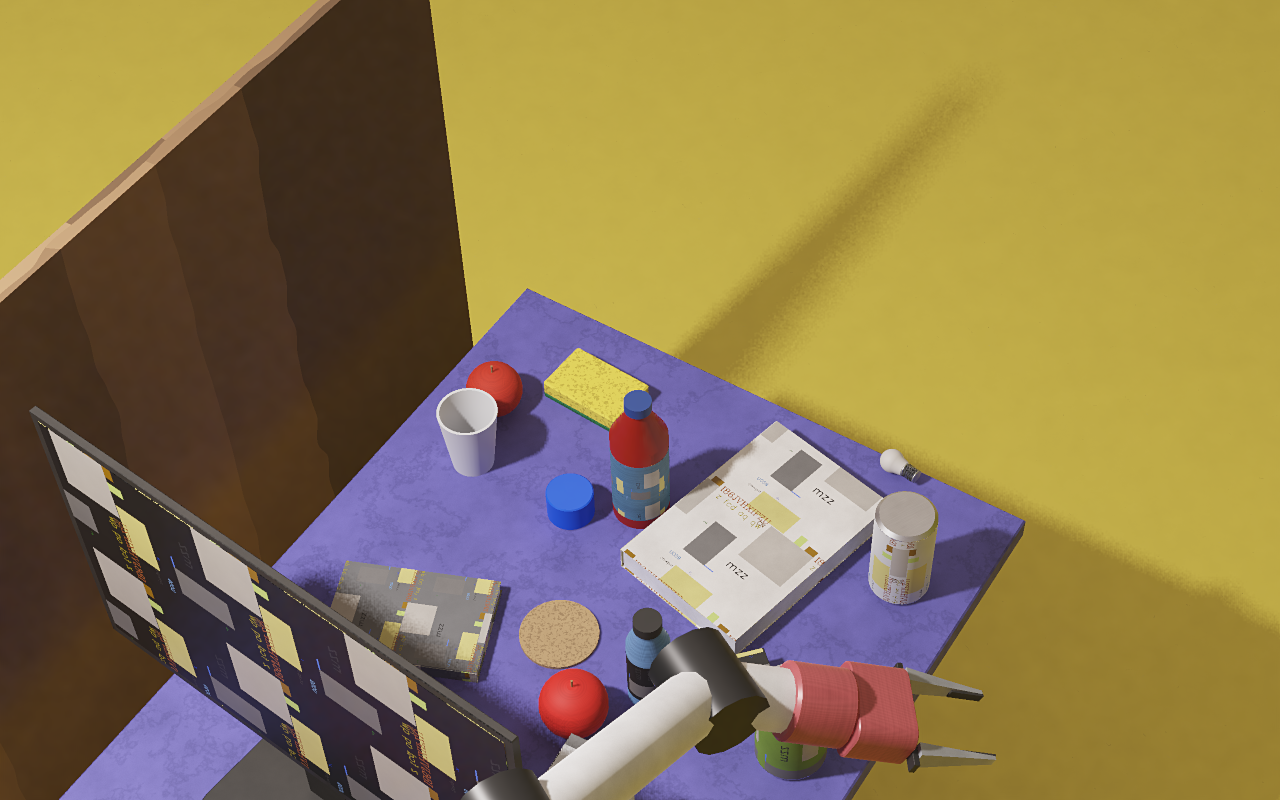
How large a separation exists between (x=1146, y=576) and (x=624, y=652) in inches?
42.34

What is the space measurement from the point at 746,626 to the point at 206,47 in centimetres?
202.8

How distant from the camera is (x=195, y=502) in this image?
7.560ft

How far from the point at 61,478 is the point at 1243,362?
197.4 cm

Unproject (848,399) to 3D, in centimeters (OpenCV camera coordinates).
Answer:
(32.1, -0.1, 320.7)

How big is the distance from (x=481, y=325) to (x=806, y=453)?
3.609 feet

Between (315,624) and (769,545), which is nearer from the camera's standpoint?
(315,624)

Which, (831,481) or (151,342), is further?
(831,481)

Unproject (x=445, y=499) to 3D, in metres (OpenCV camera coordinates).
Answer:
(-0.219, 0.112, 2.341)

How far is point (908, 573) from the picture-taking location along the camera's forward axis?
86.09 inches

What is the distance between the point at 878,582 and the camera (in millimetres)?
2219

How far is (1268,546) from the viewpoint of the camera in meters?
3.011

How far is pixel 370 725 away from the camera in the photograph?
182.5 cm

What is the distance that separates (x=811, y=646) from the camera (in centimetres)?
220.4

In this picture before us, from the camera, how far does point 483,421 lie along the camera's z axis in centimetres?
235.7

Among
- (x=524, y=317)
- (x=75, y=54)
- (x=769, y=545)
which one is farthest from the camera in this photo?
(x=75, y=54)

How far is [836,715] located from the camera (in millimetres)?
1807
